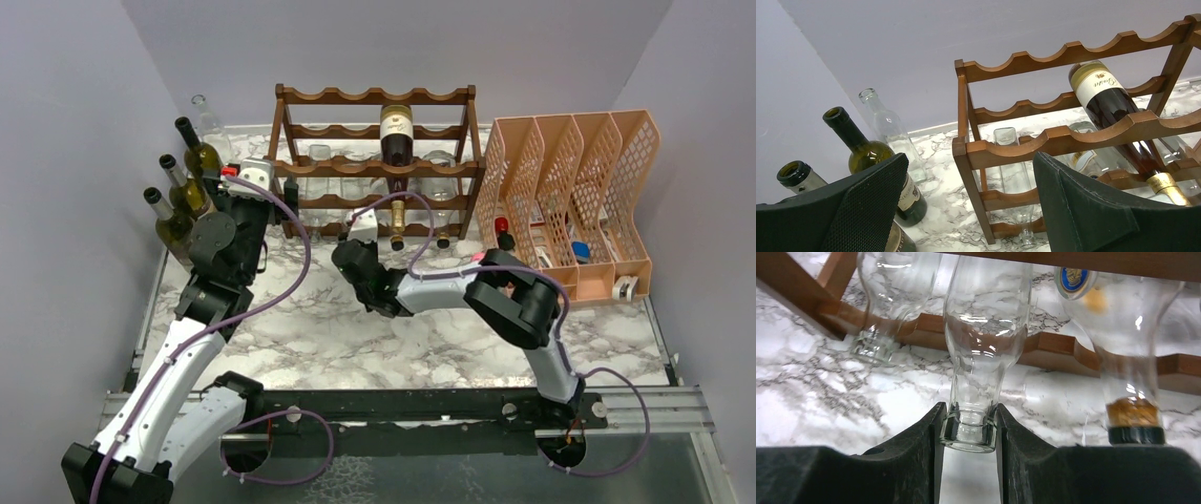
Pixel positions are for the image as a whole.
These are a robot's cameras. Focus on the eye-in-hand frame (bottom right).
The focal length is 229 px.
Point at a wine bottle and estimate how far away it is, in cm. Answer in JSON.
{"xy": [981, 346], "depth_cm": 13.3}
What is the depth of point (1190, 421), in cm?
17.9
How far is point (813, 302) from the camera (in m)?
0.19
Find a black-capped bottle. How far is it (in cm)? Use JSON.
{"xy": [1133, 410], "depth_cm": 13.0}
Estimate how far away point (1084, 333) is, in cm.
21.1
